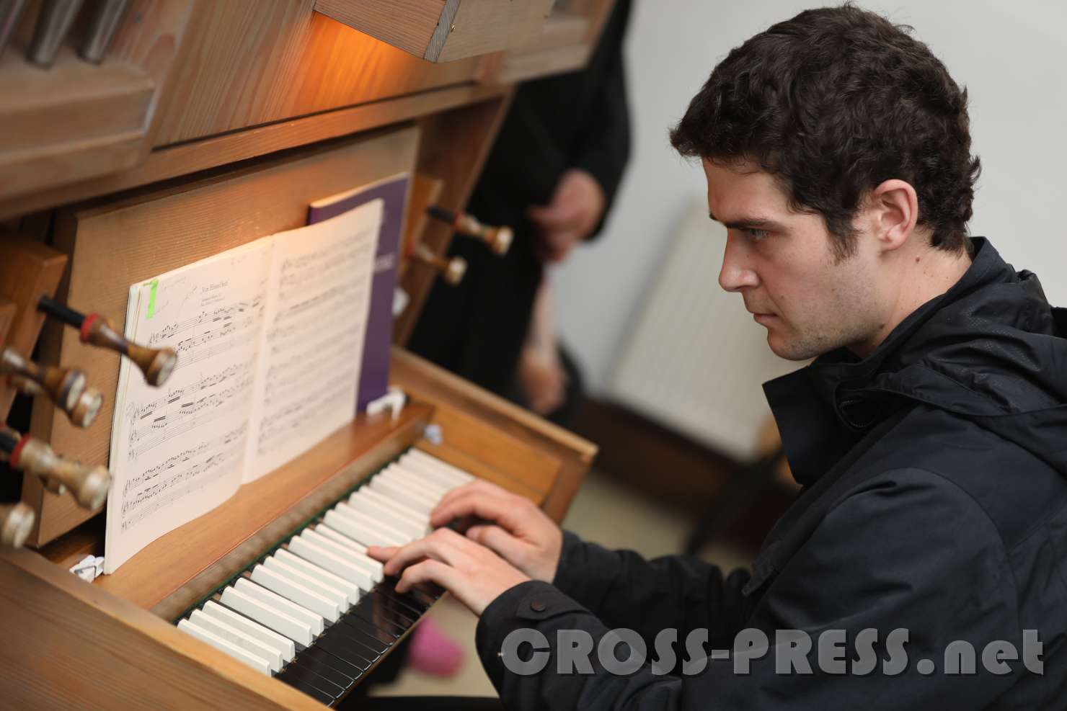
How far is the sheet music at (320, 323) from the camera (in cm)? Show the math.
Endpoints: (377, 200), (244, 482)
Real size ≈ 28.1 cm
Apparent size = √((377 - 244)² + (482 - 200)²) = 312 px
Focal length ≈ 2660 px
Distance = focal length · real size / apparent size = 2660 · 28.1 / 312 = 239.6 cm
